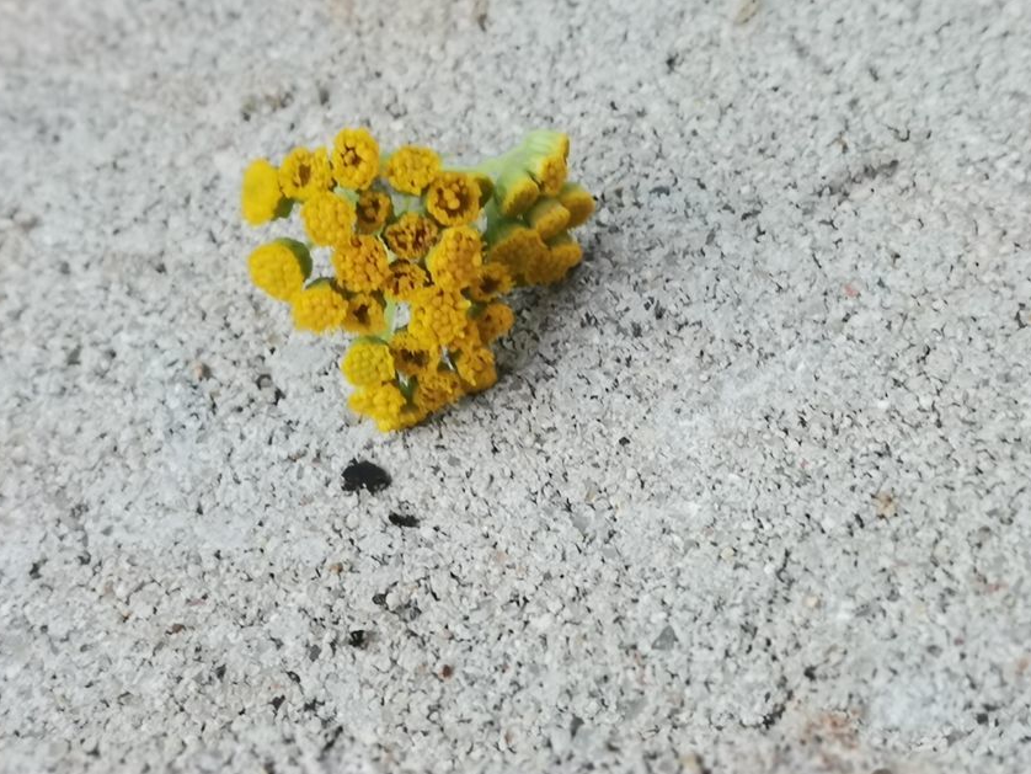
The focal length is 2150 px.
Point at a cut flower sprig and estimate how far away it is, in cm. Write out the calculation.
Position in the image: (413, 260)
Endpoints: (252, 278), (593, 212)
Size in the image = √((593 - 252)² + (278 - 212)²) = 347 px
Actual size ≈ 3.2 cm
Distance from the camera = focal length · actual size / size in the image = 2150 · 3.2 / 347 = 19.8 cm
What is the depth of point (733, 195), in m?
0.22
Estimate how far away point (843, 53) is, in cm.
23.1
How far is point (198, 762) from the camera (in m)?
0.19
